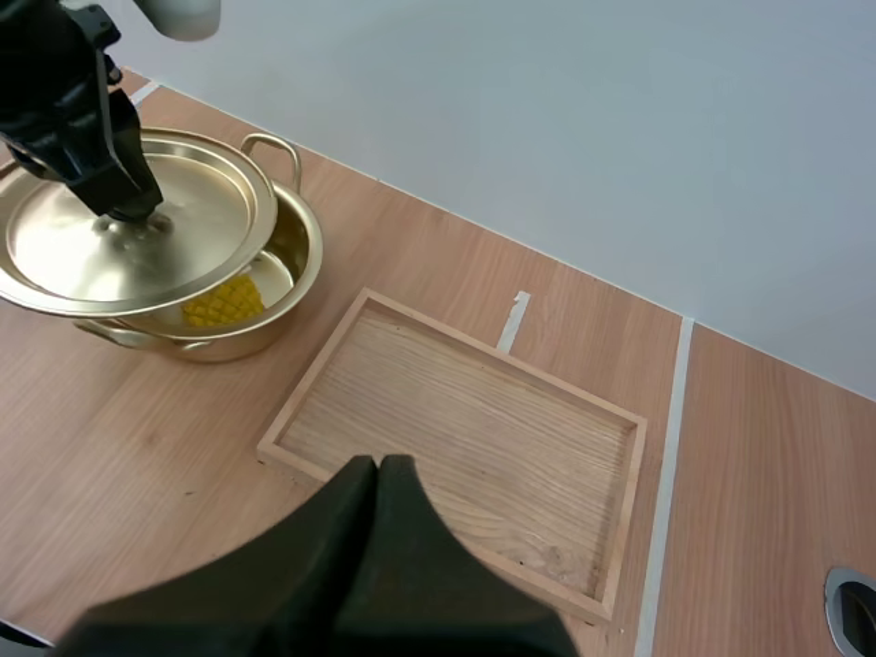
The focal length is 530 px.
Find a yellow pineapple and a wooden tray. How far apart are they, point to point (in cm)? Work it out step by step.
Yellow pineapple: at (222, 303), depth ~ 37.3 cm
Wooden tray: at (466, 438), depth ~ 40.8 cm
Gap in the image plane ~ 20.1 cm
Depth gap = 40.8 - 37.3 = 3.5 cm
Distance = sqrt(gap in the image plane**2 + depth gap**2) = sqrt(20.1**2 + 3.5**2) = 20.4 cm
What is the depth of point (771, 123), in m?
0.363
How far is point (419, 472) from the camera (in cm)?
38.6
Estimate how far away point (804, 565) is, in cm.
41.6
